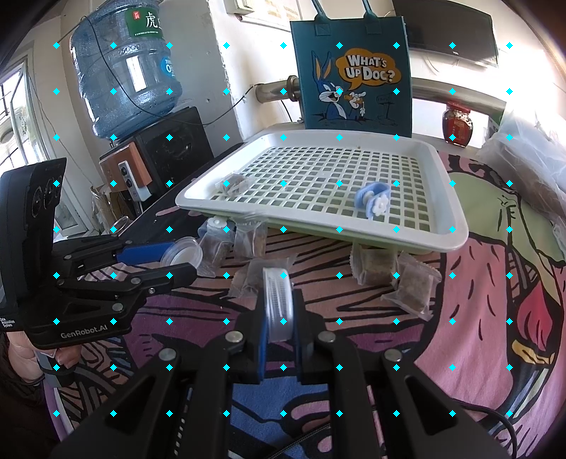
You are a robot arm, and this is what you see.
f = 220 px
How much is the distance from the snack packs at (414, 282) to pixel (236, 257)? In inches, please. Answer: 5.8
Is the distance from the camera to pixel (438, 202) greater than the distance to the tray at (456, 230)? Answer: Yes.
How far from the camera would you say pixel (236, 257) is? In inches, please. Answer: 7.5
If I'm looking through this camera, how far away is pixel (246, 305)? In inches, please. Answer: 6.3
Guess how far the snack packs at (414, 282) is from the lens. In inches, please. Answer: 5.1
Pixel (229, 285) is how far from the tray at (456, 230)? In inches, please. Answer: 7.6
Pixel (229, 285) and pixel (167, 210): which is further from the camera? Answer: pixel (167, 210)
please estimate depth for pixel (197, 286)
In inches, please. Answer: 7.2
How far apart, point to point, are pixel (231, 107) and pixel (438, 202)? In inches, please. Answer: 19.9
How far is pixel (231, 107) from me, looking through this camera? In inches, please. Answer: 18.5
